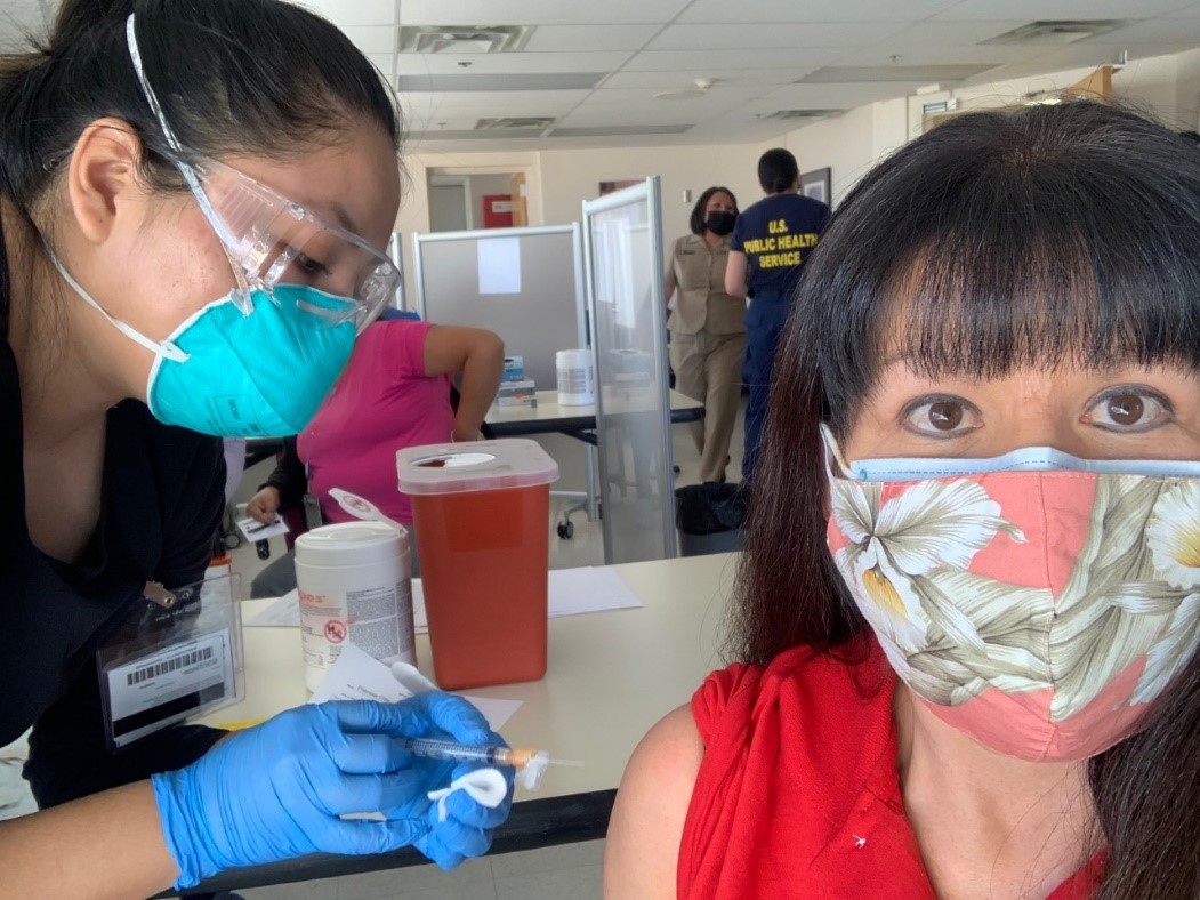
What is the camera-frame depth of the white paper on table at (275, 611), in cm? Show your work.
Edges: (243, 620), (300, 620)
Actual size parallel to the image plane ≈ 9.8 cm
Size in the image = 300 - 243 = 57 px
Focal length ≈ 940 px
Depth = focal length × actual size / size in the image = 940 × 9.8 / 57 = 161.6 cm
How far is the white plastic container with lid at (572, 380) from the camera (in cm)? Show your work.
Edges: (573, 349), (576, 406)
Actual size parallel to the image plane ≈ 23.3 cm
Size in the image = √((576 - 573)² + (406 - 349)²) = 57 px
Depth = focal length × actual size / size in the image = 940 × 23.3 / 57 = 384.2 cm
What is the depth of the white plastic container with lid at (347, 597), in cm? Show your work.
Edges: (317, 528), (317, 690)
Actual size parallel to the image plane ≈ 21.1 cm
Size in the image = 690 - 528 = 162 px
Depth = focal length × actual size / size in the image = 940 × 21.1 / 162 = 122.4 cm
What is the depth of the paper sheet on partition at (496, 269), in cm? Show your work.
Edges: (499, 237), (499, 295)
Actual size parallel to the image plane ≈ 26.6 cm
Size in the image = 295 - 237 = 58 px
Depth = focal length × actual size / size in the image = 940 × 26.6 / 58 = 431.1 cm
